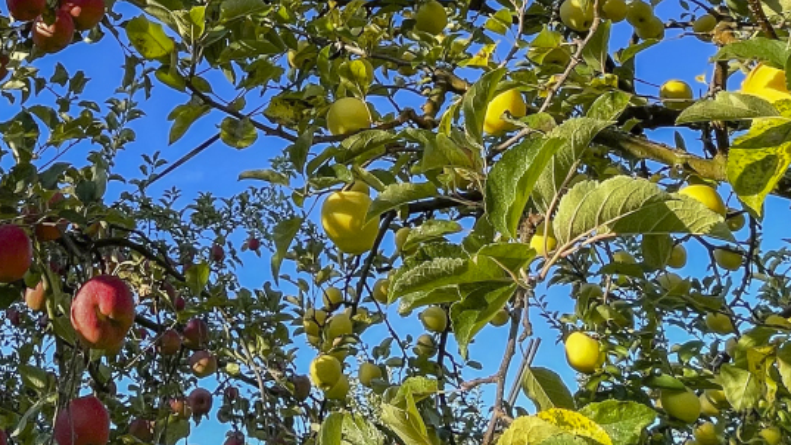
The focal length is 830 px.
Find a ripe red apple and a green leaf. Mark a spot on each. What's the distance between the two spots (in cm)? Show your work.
Ripe red apple: at (103, 313), depth ≈ 83.0 cm
Green leaf: at (631, 211), depth ≈ 46.2 cm
Gap in the image plane ≈ 39.3 cm
Depth gap = 83.0 - 46.2 = 36.8 cm
Total distance = √(gap in the image plane² + depth gap²) = √(39.3² + 36.8²) = 53.8 cm
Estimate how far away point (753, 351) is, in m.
0.775
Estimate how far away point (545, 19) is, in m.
1.045
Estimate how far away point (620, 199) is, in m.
0.459
